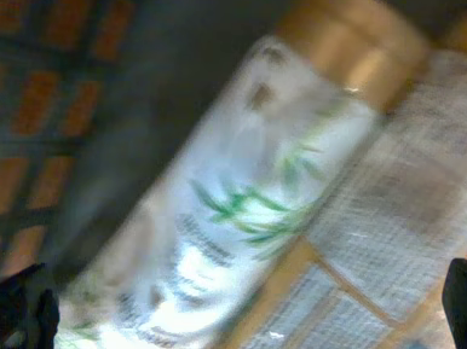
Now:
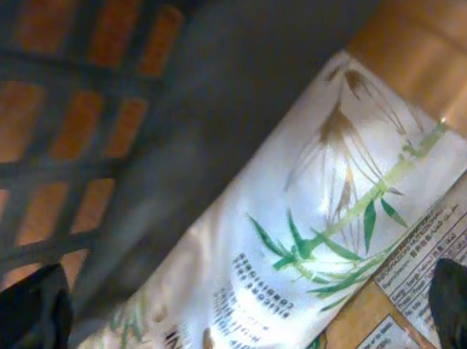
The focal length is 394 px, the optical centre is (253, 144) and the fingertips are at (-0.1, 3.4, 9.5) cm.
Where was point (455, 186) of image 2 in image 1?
[364, 147]
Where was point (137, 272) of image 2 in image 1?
[90, 243]
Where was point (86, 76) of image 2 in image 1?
[43, 57]
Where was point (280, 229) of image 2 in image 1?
[218, 184]
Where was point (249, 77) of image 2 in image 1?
[194, 61]
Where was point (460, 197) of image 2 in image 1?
[370, 157]
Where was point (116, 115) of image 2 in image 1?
[73, 94]
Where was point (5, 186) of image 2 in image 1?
out of view
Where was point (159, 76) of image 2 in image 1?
[112, 59]
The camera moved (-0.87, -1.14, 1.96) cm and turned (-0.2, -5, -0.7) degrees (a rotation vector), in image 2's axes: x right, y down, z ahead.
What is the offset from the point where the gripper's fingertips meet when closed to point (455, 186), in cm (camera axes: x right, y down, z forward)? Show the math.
In image 1: (364, 147)
Lens distortion: small
Without the rotation = (364, 147) rotated by (0.2, 5, 0.7) degrees = (402, 147)
Disparity in x = 402 − 455 = -53 px
Pixels from centre = 402 − 253 = 149 px
Depth = (focal length × move right − pixels from centre × move ahead) / disparity = (394 × (-0.87) − 149 × 1.96) / (-53) = (-342.78 − 292.04) / (-53) = -634.82 / (-53) = 12.0 cm
Right of the camera = (x − centre x) × depth / focal length = (455 − 253) × 12.0 / 394 = 6.2 cm
Down from the camera = (y − centre y) × depth / focal length = (186 − 144) × 12.0 / 394 = 1.3 cm
From the fingertips = (right, down, depth) − fingertips = (6.2, 1.3, 12.0) − (-0.1, 3.4, 9.5) = (6.3, -2.1, 2.5) cm
If I closed now, would that point be between the fingertips? no
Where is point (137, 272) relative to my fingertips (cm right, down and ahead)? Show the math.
In image 1: (90, 243)
Lens distortion: small
Without the rotation = (90, 243) rotated by (0.2, 5, 0.7) degrees = (128, 237)
Disparity in y = 237 − 272 = -35 px
Pixels from centre = 237 − 144 = 93 px
Depth = (focal length × move down − pixels from centre × move ahead) / disparity = (394 × (-1.14) − 93 × 1.96) / (-35) = (-449.16 − 182.28) / (-35) = -631.44 / (-35) = 18.0 cm
Right of the camera = (x − centre x) × depth / focal length = (137 − 253) × 18.0 / 394 = -5.3 cm
Down from the camera = (y − centre y) × depth / focal length = (272 − 144) × 18.0 / 394 = 5.8 cm
From the fingertips = (right, down, depth) − fingertips = (-5.3, 5.8, 18.0) − (-0.1, 3.4, 9.5) = (-5.2, 2.4, 8.5) cm
If I closed now, would that point be between the fingertips? no
